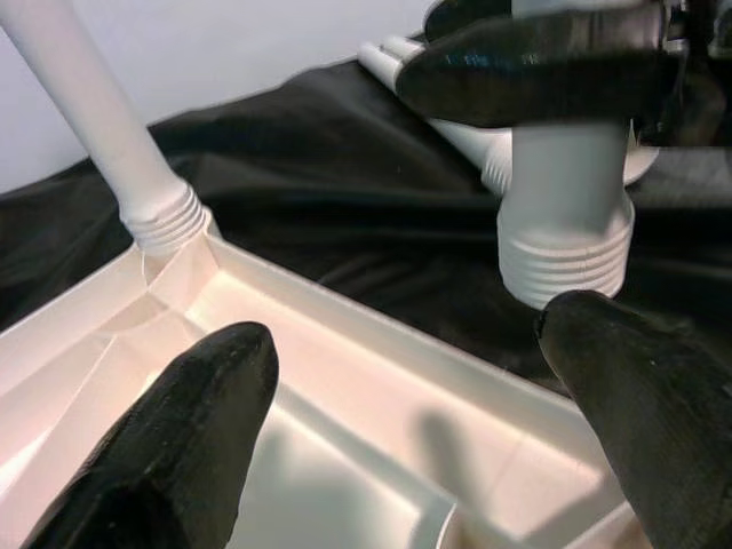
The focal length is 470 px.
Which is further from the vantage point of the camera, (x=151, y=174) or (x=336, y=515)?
(x=151, y=174)

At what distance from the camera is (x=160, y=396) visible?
0.070m

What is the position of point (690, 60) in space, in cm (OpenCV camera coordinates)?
(6.4, -4.3, 9.4)

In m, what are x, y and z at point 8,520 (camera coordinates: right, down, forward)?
(-0.144, 0.098, 0.184)

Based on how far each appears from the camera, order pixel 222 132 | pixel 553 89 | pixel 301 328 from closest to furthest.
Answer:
pixel 553 89 < pixel 301 328 < pixel 222 132

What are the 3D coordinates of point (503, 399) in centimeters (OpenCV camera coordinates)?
(5.3, 5.2, 19.0)

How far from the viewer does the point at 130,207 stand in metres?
0.247

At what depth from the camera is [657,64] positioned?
0.307ft

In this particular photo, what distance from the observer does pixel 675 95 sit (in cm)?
9.7

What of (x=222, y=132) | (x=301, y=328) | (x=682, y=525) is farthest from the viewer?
(x=222, y=132)

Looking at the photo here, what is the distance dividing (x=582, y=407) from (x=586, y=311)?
19 mm

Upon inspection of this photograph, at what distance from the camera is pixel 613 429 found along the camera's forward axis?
8.0 cm

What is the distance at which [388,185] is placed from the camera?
0.327 m

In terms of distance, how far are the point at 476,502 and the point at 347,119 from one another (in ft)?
1.075

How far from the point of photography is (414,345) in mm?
208

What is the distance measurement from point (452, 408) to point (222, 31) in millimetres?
508

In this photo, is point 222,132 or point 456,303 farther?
point 222,132

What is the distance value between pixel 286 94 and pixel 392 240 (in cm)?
25.1

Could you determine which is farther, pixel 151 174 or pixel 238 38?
pixel 238 38

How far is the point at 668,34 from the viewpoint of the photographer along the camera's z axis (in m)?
0.093

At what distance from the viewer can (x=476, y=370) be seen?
19.1cm

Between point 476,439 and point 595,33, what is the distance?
14.9cm
